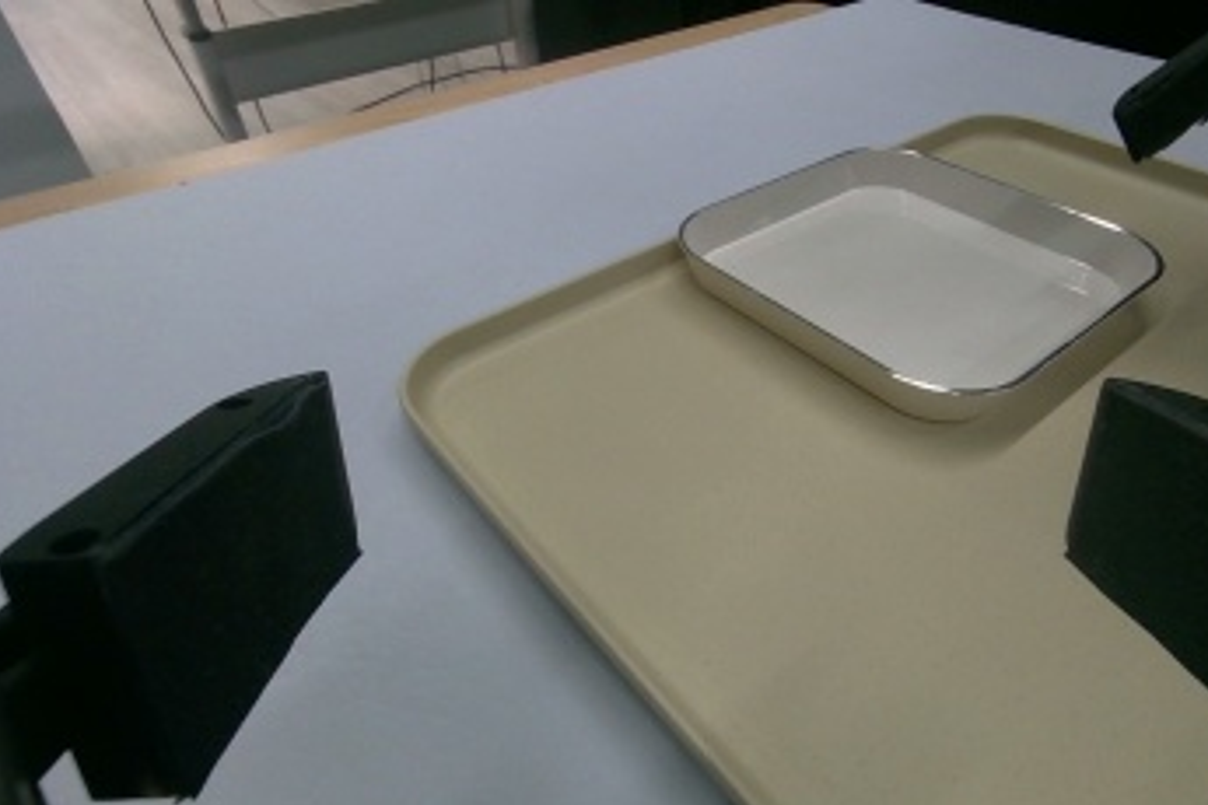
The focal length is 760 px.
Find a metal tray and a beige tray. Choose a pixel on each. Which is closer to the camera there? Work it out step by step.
Metal tray: at (933, 278), depth: about 32.0 cm
Beige tray: at (796, 544), depth: about 21.7 cm
Depths: 21.7 < 32.0
Answer: beige tray
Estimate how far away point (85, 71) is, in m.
2.28
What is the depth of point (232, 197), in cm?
39.0
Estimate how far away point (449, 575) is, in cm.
21.3
